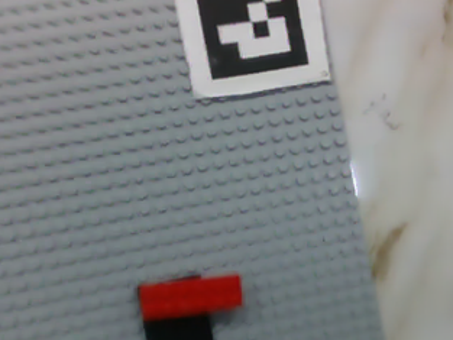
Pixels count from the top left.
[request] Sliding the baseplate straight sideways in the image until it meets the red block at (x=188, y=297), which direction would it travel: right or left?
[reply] right
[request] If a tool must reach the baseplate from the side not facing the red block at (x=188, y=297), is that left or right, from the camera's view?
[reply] left
